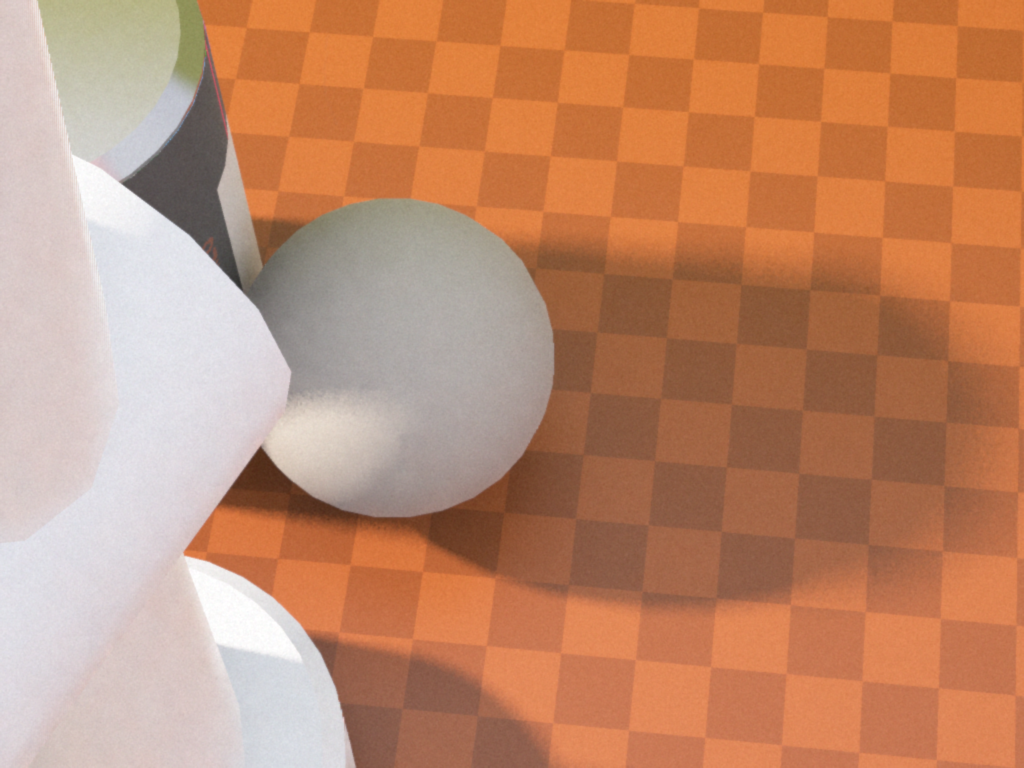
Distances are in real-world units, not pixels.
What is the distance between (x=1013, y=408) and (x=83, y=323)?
0.278 m

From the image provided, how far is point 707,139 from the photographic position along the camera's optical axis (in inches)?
21.87

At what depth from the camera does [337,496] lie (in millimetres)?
477

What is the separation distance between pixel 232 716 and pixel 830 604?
0.442 ft

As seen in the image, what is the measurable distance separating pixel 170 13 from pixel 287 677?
0.423ft

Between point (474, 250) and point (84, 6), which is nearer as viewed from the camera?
point (84, 6)

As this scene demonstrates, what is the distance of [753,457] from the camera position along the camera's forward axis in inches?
20.22

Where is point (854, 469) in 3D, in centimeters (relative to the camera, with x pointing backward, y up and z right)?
(-51.1, -1.9, 7.5)

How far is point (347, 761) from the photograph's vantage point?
45.4 centimetres

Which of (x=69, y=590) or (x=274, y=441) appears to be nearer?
(x=69, y=590)

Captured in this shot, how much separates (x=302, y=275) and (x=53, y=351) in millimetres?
185

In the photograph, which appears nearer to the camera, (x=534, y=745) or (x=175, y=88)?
(x=175, y=88)

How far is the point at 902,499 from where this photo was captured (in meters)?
0.507

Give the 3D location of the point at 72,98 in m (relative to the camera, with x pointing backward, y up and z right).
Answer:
(-0.431, 0.053, -0.081)

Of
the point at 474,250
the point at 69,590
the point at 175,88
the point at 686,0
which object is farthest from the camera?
the point at 686,0

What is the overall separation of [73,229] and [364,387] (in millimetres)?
183

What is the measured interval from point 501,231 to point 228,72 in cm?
8.2

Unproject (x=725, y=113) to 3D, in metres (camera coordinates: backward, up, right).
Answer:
(-0.559, 0.065, 0.051)

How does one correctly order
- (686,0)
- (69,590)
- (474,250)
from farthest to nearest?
(686,0)
(474,250)
(69,590)

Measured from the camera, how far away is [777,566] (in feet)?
1.642

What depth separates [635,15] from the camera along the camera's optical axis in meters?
0.575

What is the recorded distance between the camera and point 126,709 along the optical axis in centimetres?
37.6

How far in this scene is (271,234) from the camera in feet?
1.794
